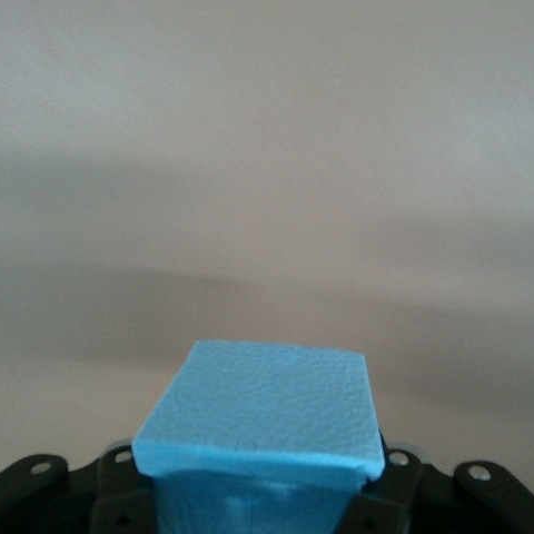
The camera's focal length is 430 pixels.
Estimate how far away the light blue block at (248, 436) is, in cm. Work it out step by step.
True size ≈ 6.0 cm
Endpoints: (137, 436), (379, 436)
Size in pixels = 379 - 137 = 242 px
Depth = focal length × true size / size in pixels = 430 × 6.0 / 242 = 10.7 cm
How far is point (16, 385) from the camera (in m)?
0.314
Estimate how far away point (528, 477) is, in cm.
32.1
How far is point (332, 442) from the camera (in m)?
0.105
